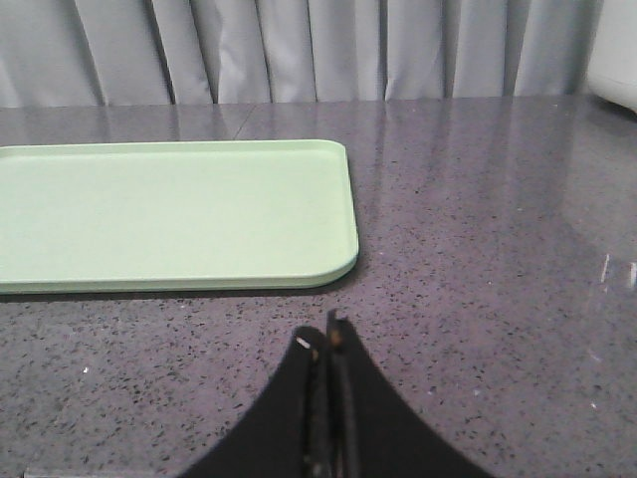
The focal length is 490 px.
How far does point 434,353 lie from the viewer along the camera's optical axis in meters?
0.234

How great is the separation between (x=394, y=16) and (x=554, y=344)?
1.818 feet

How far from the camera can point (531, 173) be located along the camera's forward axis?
1.441 feet

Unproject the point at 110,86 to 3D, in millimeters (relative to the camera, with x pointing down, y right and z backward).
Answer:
(-210, -304, -735)

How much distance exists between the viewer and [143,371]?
229 millimetres

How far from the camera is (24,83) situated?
2.427ft

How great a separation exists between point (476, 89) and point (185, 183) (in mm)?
478

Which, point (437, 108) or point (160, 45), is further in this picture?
point (160, 45)

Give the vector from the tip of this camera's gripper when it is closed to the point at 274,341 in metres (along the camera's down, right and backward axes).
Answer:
(0.025, -0.024, -0.129)

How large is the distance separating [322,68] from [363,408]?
688mm

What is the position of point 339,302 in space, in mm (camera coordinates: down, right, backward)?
(42, 14, -273)

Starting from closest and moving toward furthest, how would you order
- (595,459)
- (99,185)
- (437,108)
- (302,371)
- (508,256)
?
(302,371)
(595,459)
(508,256)
(99,185)
(437,108)

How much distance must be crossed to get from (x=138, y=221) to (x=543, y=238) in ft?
0.945

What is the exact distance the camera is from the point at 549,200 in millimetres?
387

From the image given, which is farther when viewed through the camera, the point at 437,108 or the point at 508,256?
the point at 437,108

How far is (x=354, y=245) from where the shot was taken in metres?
0.307

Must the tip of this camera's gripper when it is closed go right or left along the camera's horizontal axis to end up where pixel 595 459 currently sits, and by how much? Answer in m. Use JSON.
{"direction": "right", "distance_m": 0.100}

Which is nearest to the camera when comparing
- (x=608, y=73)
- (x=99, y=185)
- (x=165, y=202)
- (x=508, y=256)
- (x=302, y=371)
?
(x=302, y=371)

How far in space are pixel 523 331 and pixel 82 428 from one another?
206mm

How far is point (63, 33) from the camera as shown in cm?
70.5

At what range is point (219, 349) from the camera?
242 millimetres

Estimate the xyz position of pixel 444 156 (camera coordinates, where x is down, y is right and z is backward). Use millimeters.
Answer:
(-70, 128, -489)

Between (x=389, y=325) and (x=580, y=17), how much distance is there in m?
0.624

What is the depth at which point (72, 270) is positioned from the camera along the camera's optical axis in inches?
12.11

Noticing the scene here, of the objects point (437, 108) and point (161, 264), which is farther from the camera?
point (437, 108)

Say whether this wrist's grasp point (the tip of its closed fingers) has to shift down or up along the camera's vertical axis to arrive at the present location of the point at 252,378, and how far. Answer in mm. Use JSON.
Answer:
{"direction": "down", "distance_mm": 37}

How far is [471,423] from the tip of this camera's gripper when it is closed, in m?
0.110
